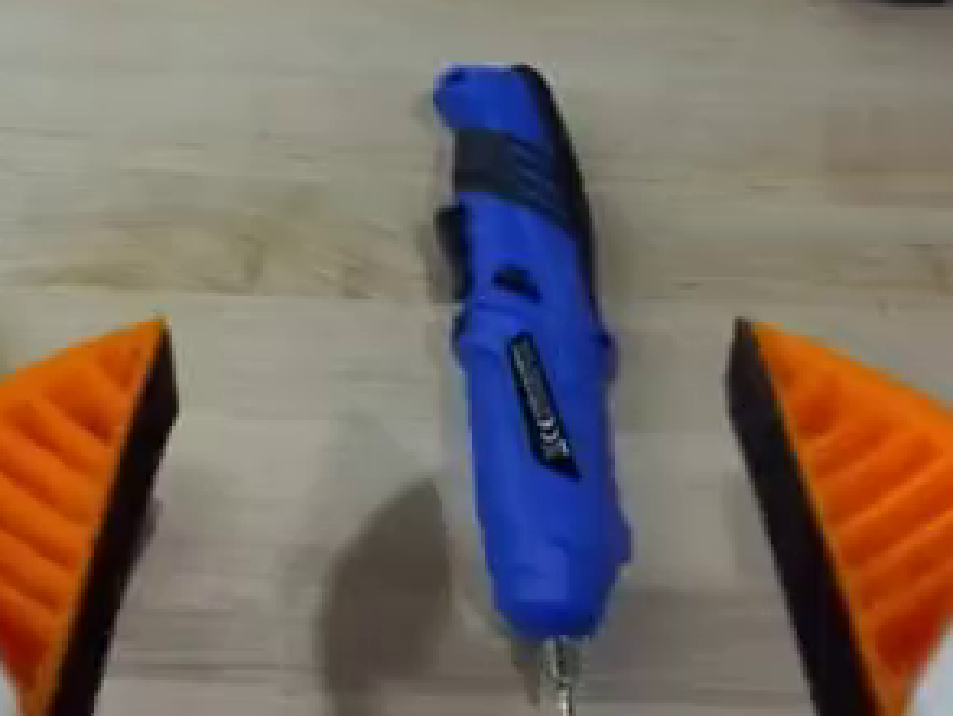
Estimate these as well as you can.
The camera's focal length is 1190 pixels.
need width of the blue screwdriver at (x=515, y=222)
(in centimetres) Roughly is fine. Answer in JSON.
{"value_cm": 5}
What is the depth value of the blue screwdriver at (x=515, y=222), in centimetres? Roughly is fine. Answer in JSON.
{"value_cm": 41}
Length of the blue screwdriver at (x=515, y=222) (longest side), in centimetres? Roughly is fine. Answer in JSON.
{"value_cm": 21}
